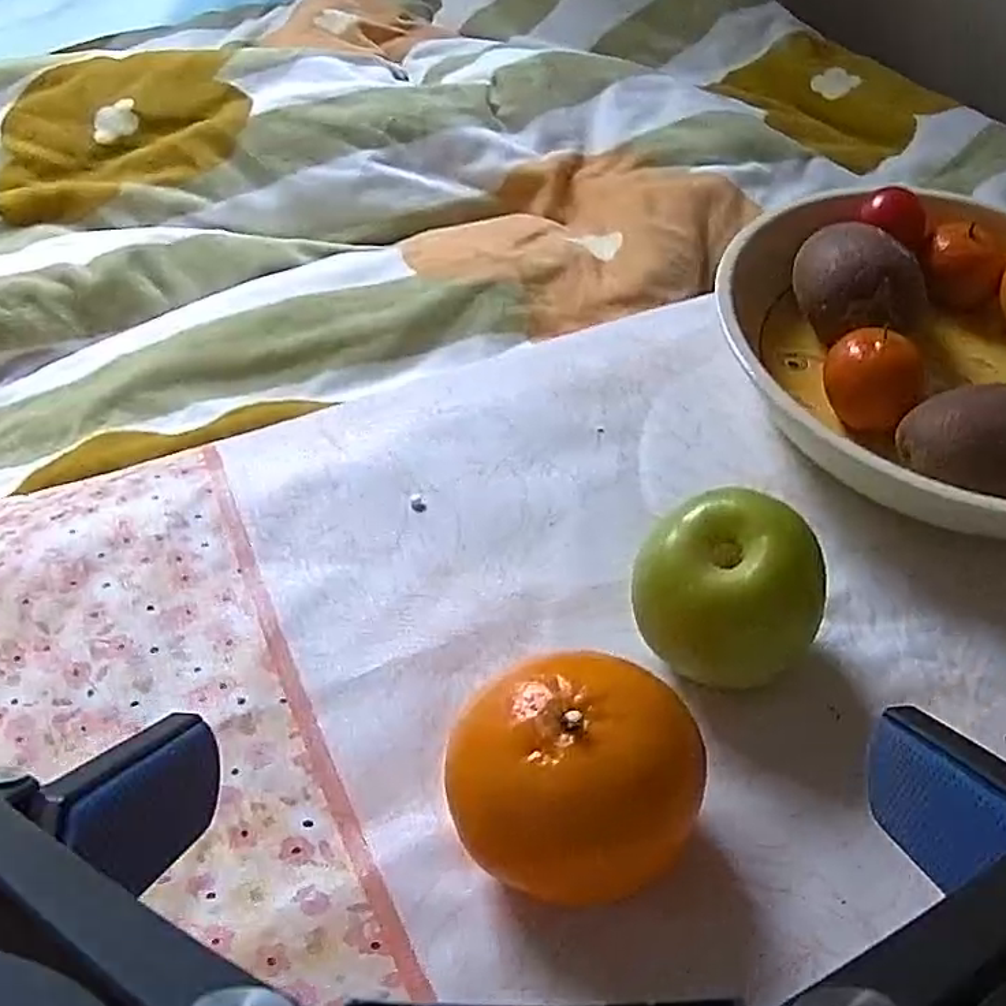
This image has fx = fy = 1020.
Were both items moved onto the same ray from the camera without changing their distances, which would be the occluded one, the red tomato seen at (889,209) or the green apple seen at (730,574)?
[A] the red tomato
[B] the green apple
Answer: [A]
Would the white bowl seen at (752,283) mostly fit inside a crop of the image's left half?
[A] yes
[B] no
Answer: [B]
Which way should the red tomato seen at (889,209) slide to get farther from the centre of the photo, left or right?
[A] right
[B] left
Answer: [A]
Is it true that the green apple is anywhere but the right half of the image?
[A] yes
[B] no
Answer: [B]
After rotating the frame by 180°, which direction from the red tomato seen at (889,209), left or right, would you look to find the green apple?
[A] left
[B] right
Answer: [B]
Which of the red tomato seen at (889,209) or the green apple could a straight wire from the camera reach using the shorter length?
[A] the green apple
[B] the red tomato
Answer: [A]
